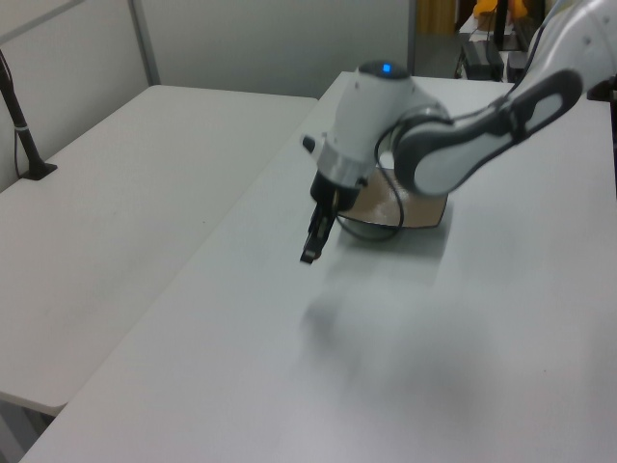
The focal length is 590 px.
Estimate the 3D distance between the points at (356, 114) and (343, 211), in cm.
17.0
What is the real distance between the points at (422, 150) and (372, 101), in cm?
10.1
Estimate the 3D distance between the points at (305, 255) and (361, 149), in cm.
22.5
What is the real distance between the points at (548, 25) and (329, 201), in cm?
38.5
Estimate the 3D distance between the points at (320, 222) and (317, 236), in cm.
2.8
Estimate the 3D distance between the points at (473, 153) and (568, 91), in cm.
13.7
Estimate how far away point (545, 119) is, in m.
0.76
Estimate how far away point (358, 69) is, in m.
0.81
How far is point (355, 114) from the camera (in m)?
0.81
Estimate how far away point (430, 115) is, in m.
0.81
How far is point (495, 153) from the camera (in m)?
0.77
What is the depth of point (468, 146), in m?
0.76
